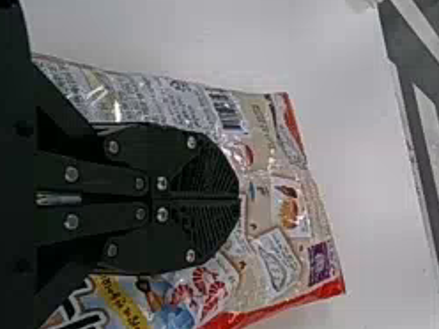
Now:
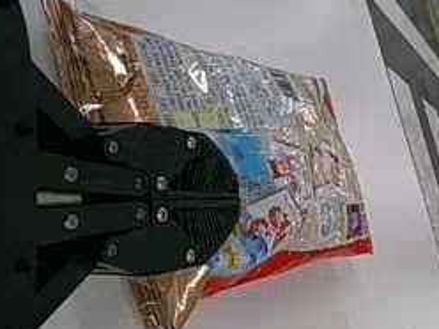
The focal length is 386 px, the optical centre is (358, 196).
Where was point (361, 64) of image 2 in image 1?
[362, 75]
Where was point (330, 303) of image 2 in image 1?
out of view
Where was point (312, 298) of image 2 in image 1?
out of view
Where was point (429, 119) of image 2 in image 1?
out of view
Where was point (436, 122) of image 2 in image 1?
out of view
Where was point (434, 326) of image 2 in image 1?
out of view
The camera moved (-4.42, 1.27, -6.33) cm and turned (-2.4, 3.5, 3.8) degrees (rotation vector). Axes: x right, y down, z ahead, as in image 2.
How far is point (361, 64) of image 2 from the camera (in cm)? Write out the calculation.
Match in image 1: (362, 75)
Lens distortion: small
Corrected for the turn = (362, 75) rotated by (2.4, -3.5, -3.8) degrees = (330, 58)
Shift in x = 330 - 361 = -31 px
Pixels from centre = 330 - 358 = -28 px
Depth = (focal length * move right - pixels from centre * move ahead) / shift = (386 * (-4.42) - (-28) * (-6.33)) / (-31) = (-1706.12 - 177.24) / (-31) = -1883.36 / (-31) = 60.8 cm
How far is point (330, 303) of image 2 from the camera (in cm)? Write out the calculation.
Match in image 1: out of view, so can't triangulate
Depth by eye: about 32.8 cm
